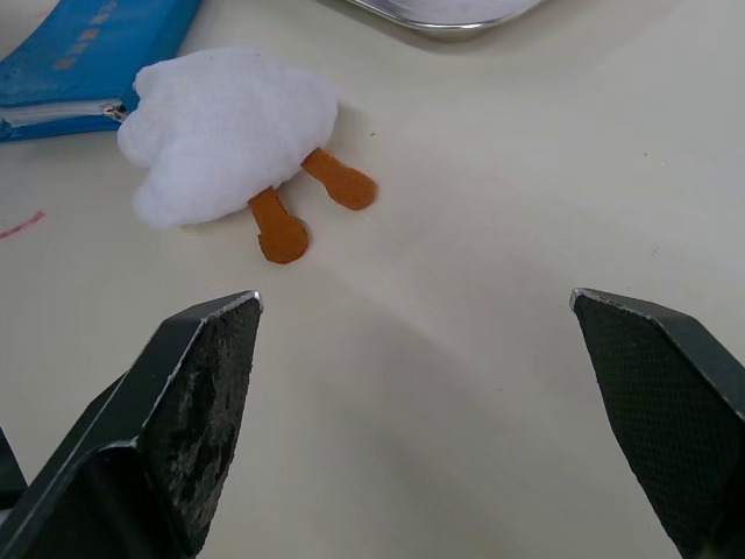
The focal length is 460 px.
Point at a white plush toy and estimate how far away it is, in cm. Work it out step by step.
Position in the image: (228, 121)
Opposite edges: (129, 116), (375, 188)
Apparent size = sqrt((375 - 129)^2 + (188 - 116)^2) = 256 px
Real size: about 10.2 cm
Depth = focal length * real size / apparent size = 460 * 10.2 / 256 = 18.3 cm
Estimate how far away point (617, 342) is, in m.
0.083
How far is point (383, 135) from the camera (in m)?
0.218
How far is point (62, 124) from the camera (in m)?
0.231
